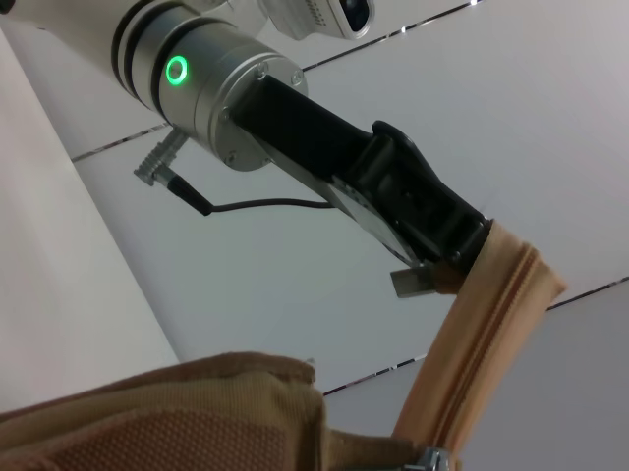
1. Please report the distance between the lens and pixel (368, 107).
I'd estimate 692 mm.
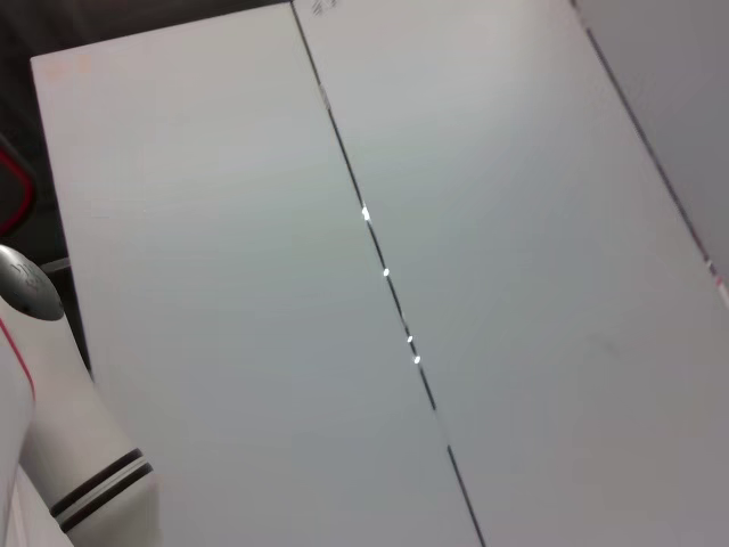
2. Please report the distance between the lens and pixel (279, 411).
I'd estimate 867 mm.
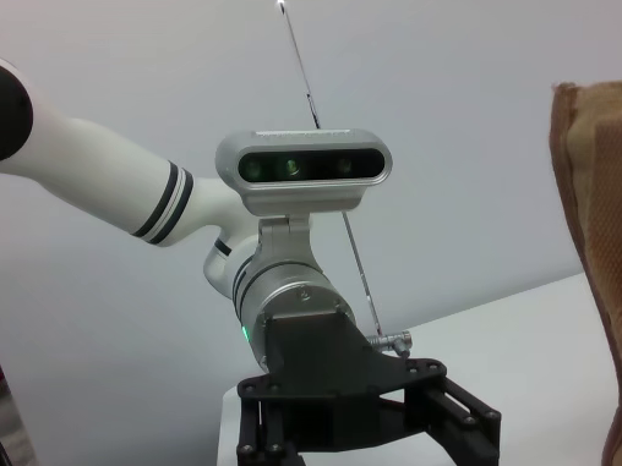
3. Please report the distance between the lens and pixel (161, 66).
I'd estimate 800 mm.
